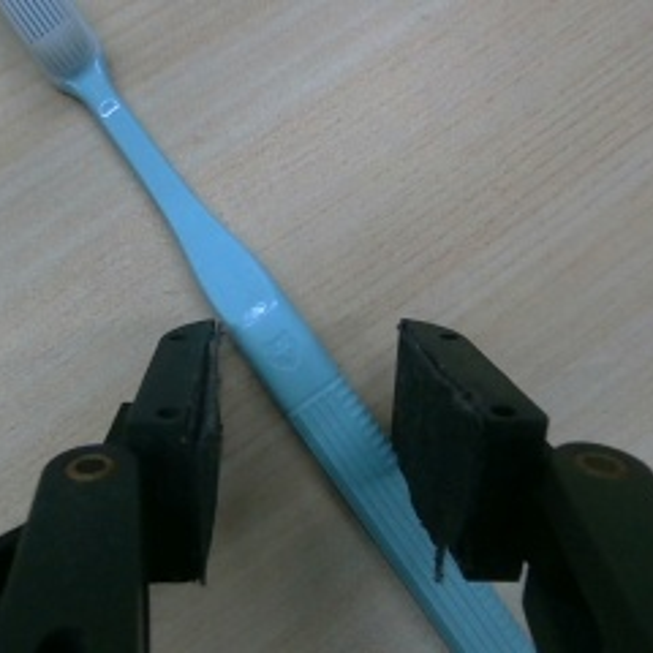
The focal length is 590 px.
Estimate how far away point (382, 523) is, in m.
0.093
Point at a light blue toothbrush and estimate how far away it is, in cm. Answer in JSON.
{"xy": [319, 401], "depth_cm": 9.8}
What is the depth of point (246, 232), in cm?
11.5
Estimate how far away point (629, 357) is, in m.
0.116
